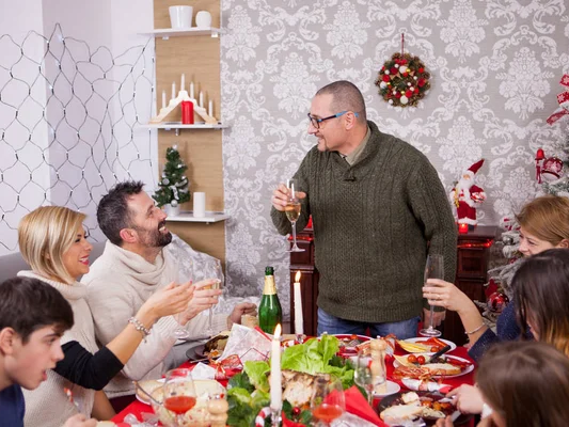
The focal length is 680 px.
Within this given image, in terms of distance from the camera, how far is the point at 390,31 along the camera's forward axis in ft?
15.4

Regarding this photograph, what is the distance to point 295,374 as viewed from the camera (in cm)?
179

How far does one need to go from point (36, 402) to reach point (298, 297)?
2.84ft

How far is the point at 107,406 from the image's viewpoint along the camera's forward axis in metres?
2.27

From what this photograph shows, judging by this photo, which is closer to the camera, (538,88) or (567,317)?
(567,317)

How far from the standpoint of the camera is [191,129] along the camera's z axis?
203 inches

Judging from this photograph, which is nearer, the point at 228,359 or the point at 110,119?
the point at 228,359

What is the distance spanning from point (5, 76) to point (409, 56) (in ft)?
8.67

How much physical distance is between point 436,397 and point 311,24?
11.3 ft

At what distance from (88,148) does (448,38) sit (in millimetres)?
2644

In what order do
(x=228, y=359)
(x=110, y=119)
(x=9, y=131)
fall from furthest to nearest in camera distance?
(x=110, y=119)
(x=9, y=131)
(x=228, y=359)

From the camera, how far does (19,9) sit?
14.1ft

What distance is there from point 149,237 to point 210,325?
18.4 inches

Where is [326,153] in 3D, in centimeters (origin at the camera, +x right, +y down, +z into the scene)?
(18, -27, 300)

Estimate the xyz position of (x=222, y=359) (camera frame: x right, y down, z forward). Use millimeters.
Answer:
(-205, 482, 2241)

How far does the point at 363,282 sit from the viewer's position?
2.85 metres

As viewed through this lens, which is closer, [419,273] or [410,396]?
[410,396]

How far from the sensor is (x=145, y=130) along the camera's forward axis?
206 inches

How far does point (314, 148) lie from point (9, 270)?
5.73 ft

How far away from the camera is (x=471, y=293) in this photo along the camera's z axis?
14.1 ft

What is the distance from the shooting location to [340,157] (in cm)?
294

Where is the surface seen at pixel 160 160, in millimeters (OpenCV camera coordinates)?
(-962, -411, 5264)

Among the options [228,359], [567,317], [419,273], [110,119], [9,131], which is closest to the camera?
[567,317]
